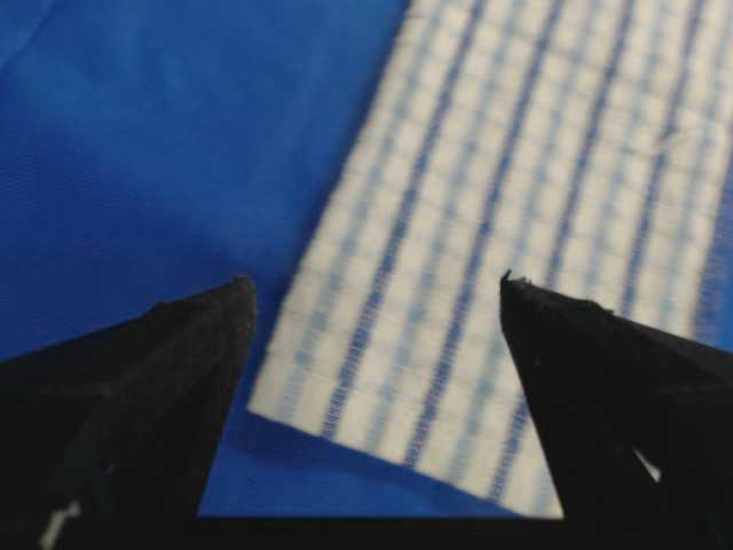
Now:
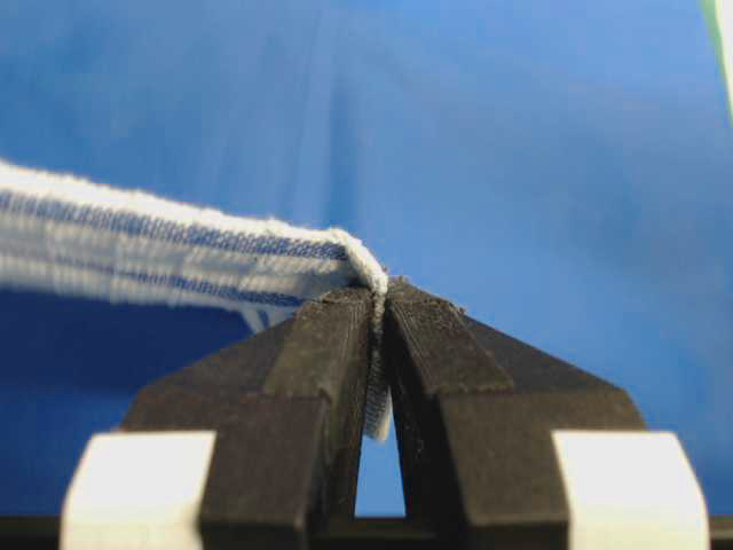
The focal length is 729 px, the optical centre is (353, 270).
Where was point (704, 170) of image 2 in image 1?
out of view
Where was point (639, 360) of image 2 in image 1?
out of view
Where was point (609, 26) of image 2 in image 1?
out of view
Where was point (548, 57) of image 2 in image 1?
out of view
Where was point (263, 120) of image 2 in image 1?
out of view
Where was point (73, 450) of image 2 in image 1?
out of view
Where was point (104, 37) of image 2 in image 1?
out of view
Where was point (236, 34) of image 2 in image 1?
out of view
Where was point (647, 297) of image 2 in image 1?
out of view
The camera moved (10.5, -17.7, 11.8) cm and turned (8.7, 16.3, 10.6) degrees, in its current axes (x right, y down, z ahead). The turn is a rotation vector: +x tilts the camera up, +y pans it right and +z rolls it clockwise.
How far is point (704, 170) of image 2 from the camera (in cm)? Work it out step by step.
Same point in image 1: out of view, so can't triangulate
Estimated depth ≈ 41.4 cm
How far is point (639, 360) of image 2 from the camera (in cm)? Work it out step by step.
Same point in image 1: out of view, so can't triangulate
Estimated depth ≈ 33.2 cm
